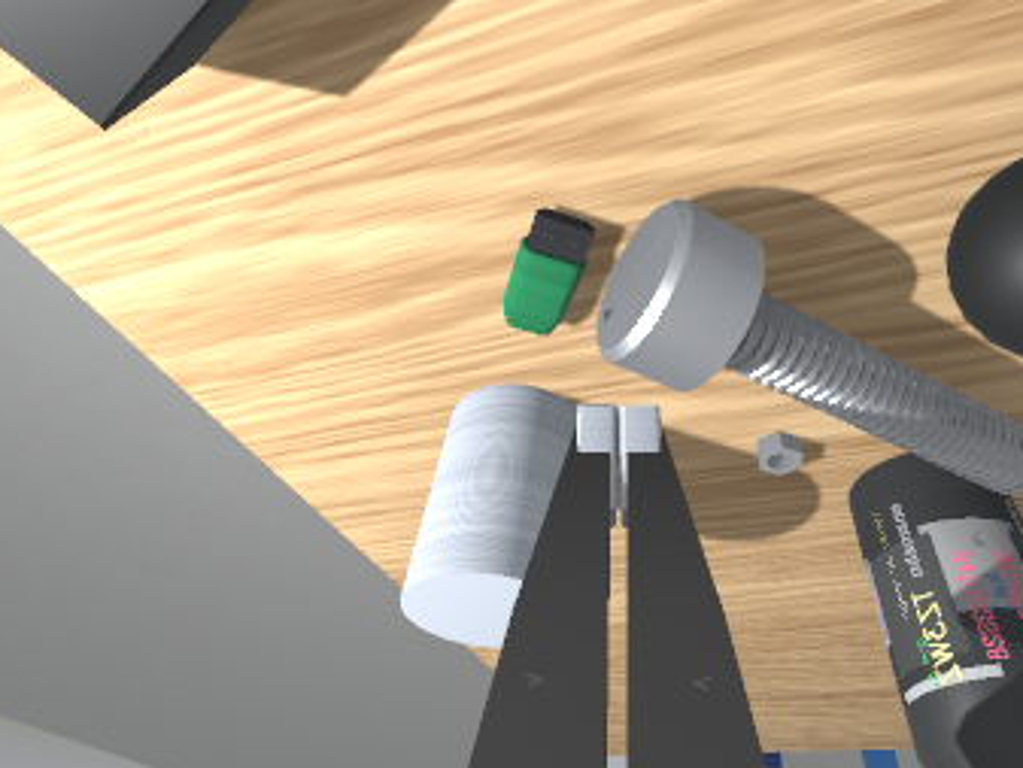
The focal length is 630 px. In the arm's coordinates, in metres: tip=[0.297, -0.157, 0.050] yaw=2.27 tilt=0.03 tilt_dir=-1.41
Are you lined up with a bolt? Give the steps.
Bolt: pixel (787, 350)
Spot straight below the gripper: (623, 300)
Error right in the picture ≈ 0.036 m
Error up in the picture ≈ 0.009 m (as if seen from straight overhead; perspective puts the point's pixel below the landing spot)
Picture right, in the arm's axes = (cos(yaw), sin(yaw)) = (cos(2.27), sin(2.27)) = (-0.644, 0.765)
Picture up, in the arm's axes = (-sin(yaw), cos(yaw)) = (-0.765, -0.644)
Move = error right · picture right + error up · picture up = 0.036 · (-0.644, 0.765) + 0.009 · (-0.765, -0.644) = (-0.030, 0.022) m
Goal = tip + move = (0.297, -0.157) + (-0.030, 0.022) = (0.267, -0.135) m
Distance to move = √((-0.030)² + 0.022²) = 0.037 m
Lined up (within 0.02 m)? 0.037 ≥ 0.02, so no
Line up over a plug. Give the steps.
Plug: pixel (547, 271)
Spot straight below the gripper: (623, 300)
Error right in the picture ≈ -0.018 m
Error up in the picture ≈ 0.014 m
Picture right, in the arm's axes = (cos(yaw), sin(yaw)) = (cos(2.27), sin(2.27)) = (-0.644, 0.765)
Picture up, in the arm's axes = (-sin(yaw), cos(yaw)) = (-0.765, -0.644)
Move = error right · picture right + error up · picture up = -0.018 · (-0.644, 0.765) + 0.014 · (-0.765, -0.644) = (0.001, -0.023) m
Goal = tip + move = (0.297, -0.157) + (0.001, -0.023) = (0.298, -0.180) m
Distance to move = √(0.001² + (-0.023)²) = 0.023 m
Lined up to begin with (within 0.02 m)? 0.023 ≥ 0.02, so no
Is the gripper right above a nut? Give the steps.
Nut: pixel (778, 444)
Spot straight below the gripper: (623, 300)
Error right in the picture ≈ 0.048 m
Error up in the picture ≈ -0.052 m
Picture right, in the arm's axes = (cos(yaw), sin(yaw)) = (cos(2.27), sin(2.27)) = (-0.644, 0.765)
Picture up, in the arm's axes = (-sin(yaw), cos(yaw)) = (-0.765, -0.644)
Move = error right · picture right + error up · picture up = 0.048 · (-0.644, 0.765) + (-0.052) · (-0.765, -0.644) = (0.009, 0.070) m
Goal = tip + move = (0.297, -0.157) + (0.009, 0.070) = (0.306, -0.087) m
Distance to move = √(0.009² + 0.070²) = 0.071 m
Lined up (within 0.02 m)? 0.071 ≥ 0.02, so no
